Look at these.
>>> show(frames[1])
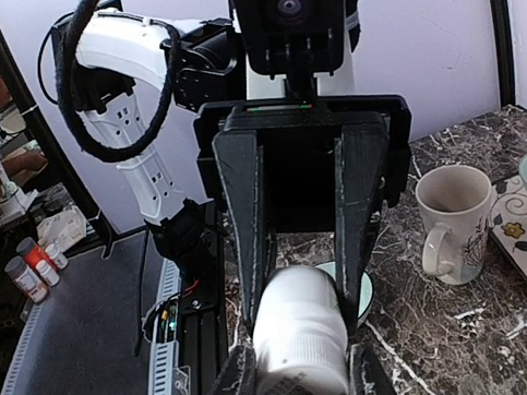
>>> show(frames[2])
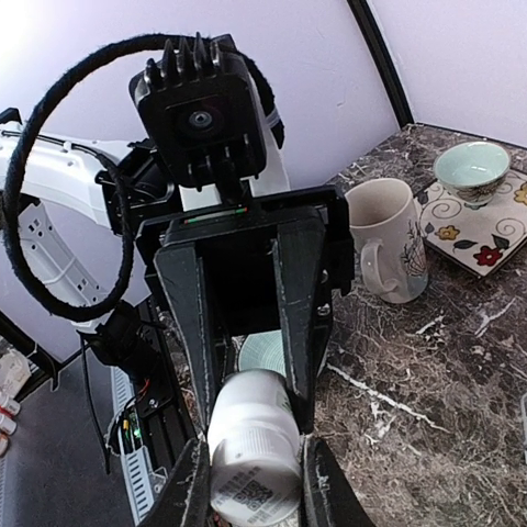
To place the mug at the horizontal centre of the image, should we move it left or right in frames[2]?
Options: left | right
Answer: left
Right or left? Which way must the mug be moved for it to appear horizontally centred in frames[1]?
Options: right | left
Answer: left
